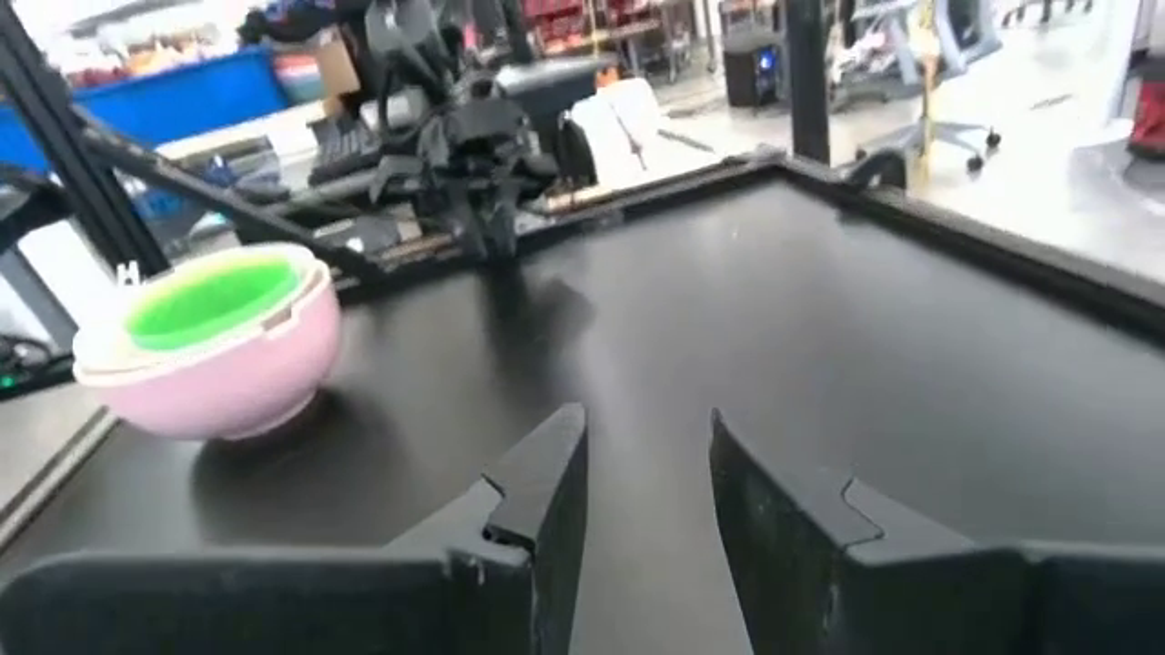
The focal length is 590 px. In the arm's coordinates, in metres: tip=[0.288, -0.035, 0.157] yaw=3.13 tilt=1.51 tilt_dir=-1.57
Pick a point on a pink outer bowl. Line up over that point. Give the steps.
Pink outer bowl: at (221, 393)
Going straight down, the gripper lands: below the image
Offset right in the image ≈ -0.299 m
Offset up in the image ≈ 0.270 m
Image right, in the arm's axes = (cos(yaw), sin(yaw)) = (cos(3.13), sin(3.13)) = (-1.000, 0.012)
Image up, in the arm's axes = (-sin(yaw), cos(yaw)) = (-0.012, -1.000)
Move = offset right × image right + offset up × image up = -0.299 × (-1.000, 0.012) + 0.270 × (-0.012, -1.000) = (0.296, -0.274) m
New position = tip + move = (0.288, -0.035) + (0.296, -0.274) = (0.584, -0.309) m
Length of the move = √(0.296² + (-0.274)²) = 0.403 m
Lined up to begin with (within 0.02 m)? 0.403 ≥ 0.02, so no
